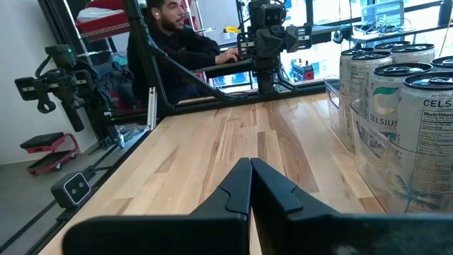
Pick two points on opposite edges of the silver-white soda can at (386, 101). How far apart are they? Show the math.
Actual span ≈ 8.7 cm
Edges: (373, 127), (406, 63)
Span in pixels = sqrt((406 - 373)^2 + (127 - 63)^2) = 72 px
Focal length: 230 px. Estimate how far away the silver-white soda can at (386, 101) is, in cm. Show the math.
Depth = focal length * actual span / span in pixels = 230 * 8.7 / 72 = 27.8 cm
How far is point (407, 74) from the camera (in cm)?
24.9
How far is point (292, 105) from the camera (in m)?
0.671
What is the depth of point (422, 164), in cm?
21.9
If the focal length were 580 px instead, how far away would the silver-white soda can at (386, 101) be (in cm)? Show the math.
Depth = focal length * actual span / span in pixels = 580 * 8.7 / 72 = 70.1 cm
